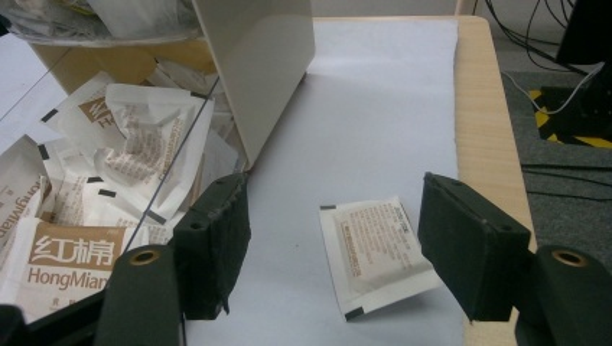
Would you say point column 494, row 116 or point column 332, row 261 is farther from the camera? point column 494, row 116
Between point column 273, row 219 and point column 152, row 80, how far is it? 118 mm
Find the depth of point column 414, row 90. 271 mm
Can you tell how far point column 451, row 198 is from the camera? 84 mm
Which is at less depth: point column 152, row 80 or point column 541, row 36? point column 152, row 80
What distance is point column 273, row 219 from the camera at? 194 mm
